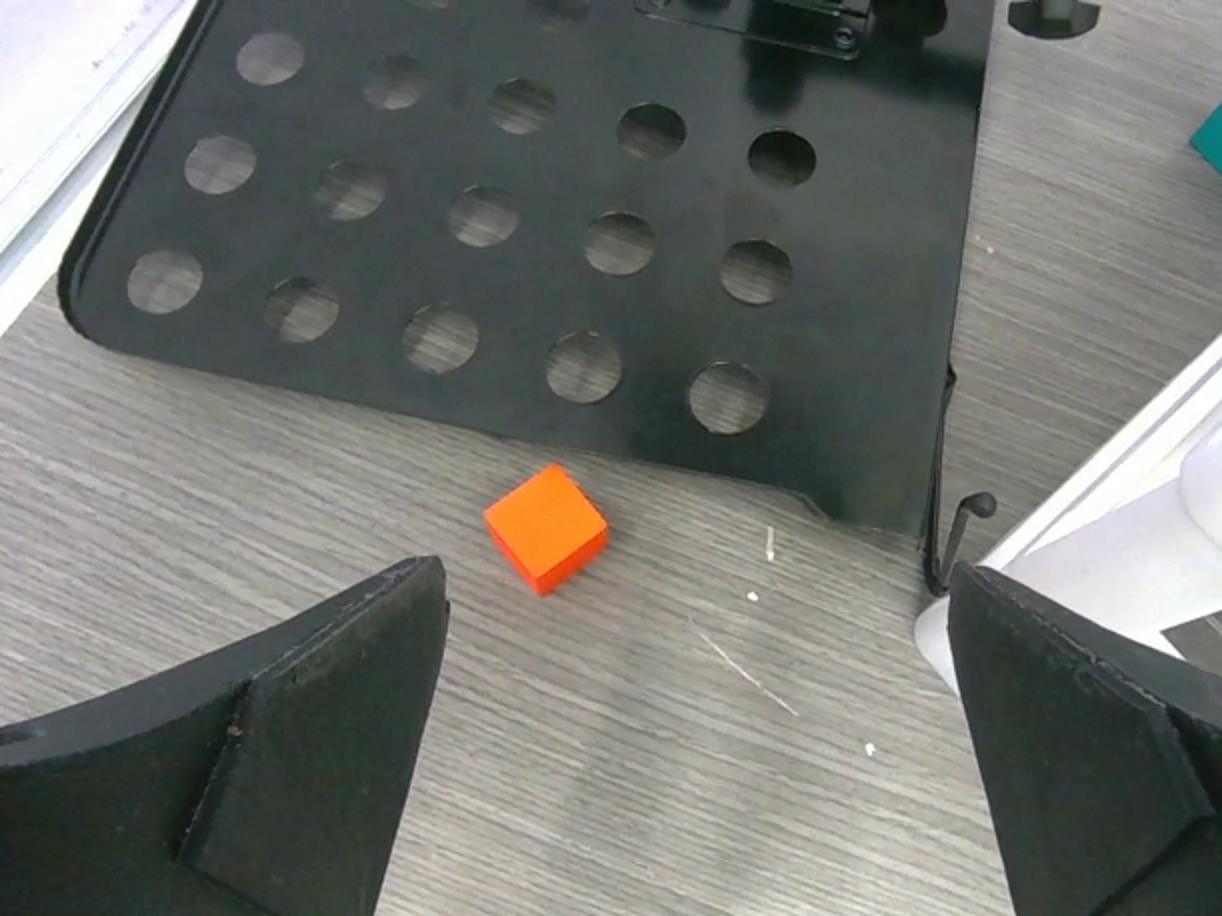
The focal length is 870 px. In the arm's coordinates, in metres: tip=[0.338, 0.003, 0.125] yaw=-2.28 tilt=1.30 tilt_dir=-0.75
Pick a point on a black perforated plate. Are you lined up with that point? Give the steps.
Black perforated plate: at (453, 205)
Spot straight below the gripper: (647, 700)
Offset right in the picture ~ -0.072 m
Offset up in the picture ~ 0.164 m
Picture right, in the arm's axes = (cos(yaw), sin(yaw)) = (cos(-2.28), sin(-2.28)) = (-0.651, -0.759)
Picture up, in the arm's axes = (-sin(yaw), cos(yaw)) = (0.759, -0.651)
Move = offset right * picture right + offset up * picture up = -0.072 * (-0.651, -0.759) + 0.164 * (0.759, -0.651) = (0.171, -0.052) m
New position = tip + move = (0.338, 0.003) + (0.171, -0.052) = (0.509, -0.049) m
Distance to move = sqrt(0.171**2 + (-0.052)**2) = 0.179 m
Lined up (within 0.02 m)? 0.179 >= 0.02, so no
